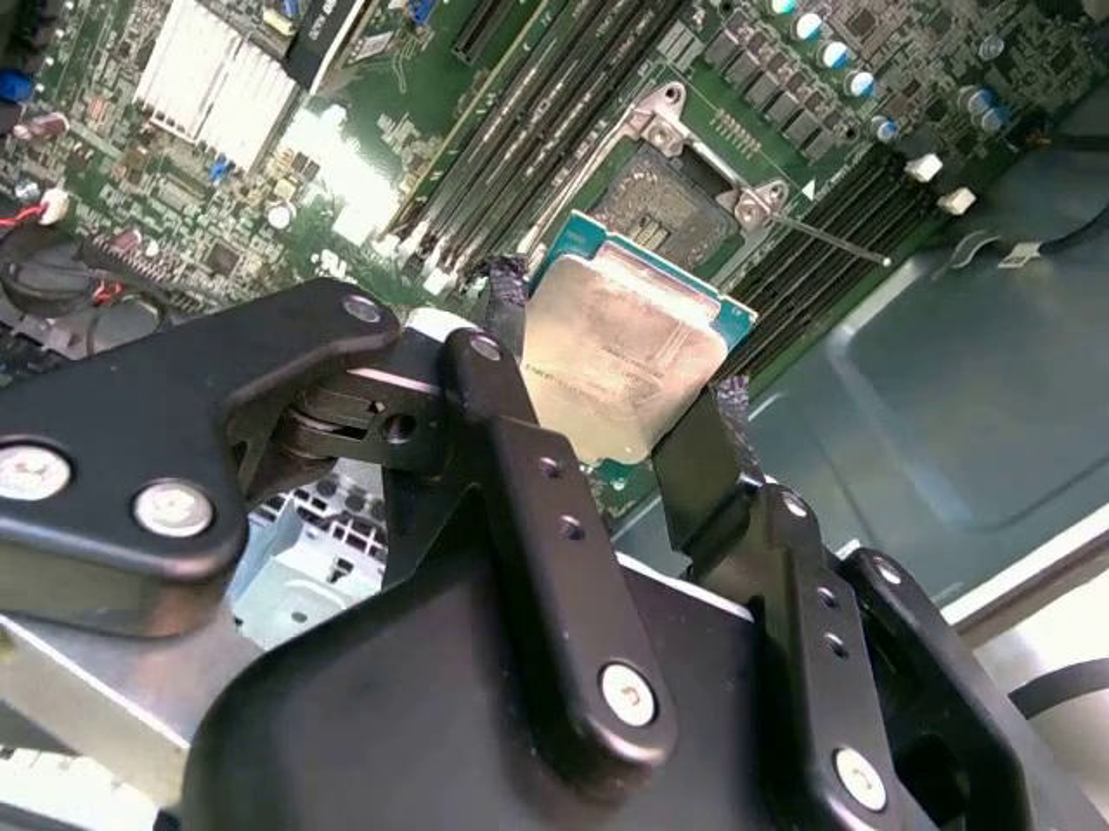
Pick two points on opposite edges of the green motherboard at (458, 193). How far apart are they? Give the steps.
Real span ~ 34.4 cm
Endpoints: (71, 193), (972, 193)
Span in the image = 972 - 71 = 901 px
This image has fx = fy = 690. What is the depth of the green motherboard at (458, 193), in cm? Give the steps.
Distance from the camera = focal length * real span / span in the image = 690 * 34.4 / 901 = 26.3 cm
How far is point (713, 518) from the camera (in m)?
0.130
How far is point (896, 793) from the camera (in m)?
0.068
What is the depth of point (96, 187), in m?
0.267
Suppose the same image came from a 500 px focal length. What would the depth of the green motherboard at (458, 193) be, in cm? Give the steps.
Distance from the camera = focal length * real span / span in the image = 500 * 34.4 / 901 = 19.1 cm
